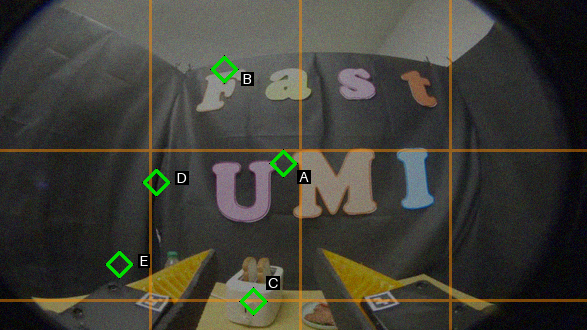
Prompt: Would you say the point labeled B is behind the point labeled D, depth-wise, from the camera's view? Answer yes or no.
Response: yes

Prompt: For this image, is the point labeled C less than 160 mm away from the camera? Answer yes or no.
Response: no

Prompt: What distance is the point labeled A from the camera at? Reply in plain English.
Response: Judging by eye, the point labeled A is 873 mm from the camera.

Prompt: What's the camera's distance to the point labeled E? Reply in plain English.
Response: The camera sees the point labeled E at a depth of 557 mm.

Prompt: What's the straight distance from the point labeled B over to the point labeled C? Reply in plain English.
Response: The distance from the point labeled B to the point labeled C is 1428 mm.

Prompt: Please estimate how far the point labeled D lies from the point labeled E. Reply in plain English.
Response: The real-world distance between the point labeled D and the point labeled E is approximately 555 mm.

